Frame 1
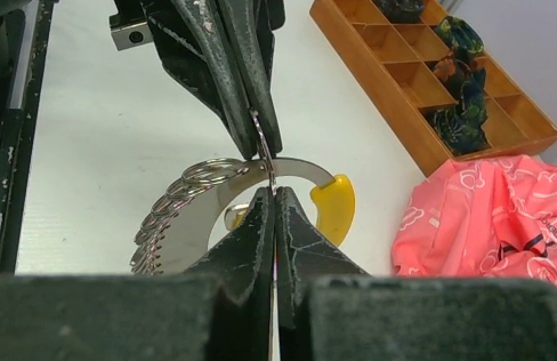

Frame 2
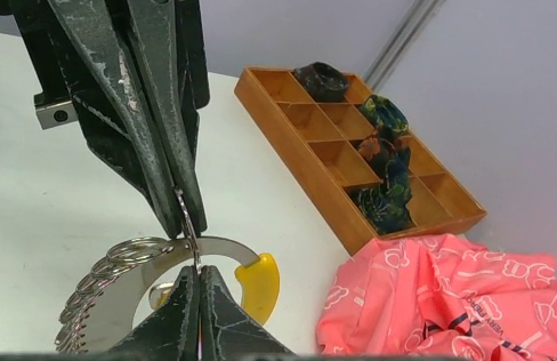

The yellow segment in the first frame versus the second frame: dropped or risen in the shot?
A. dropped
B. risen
B.
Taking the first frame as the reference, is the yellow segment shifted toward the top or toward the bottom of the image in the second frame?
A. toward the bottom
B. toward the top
A.
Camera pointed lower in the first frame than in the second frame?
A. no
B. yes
B.
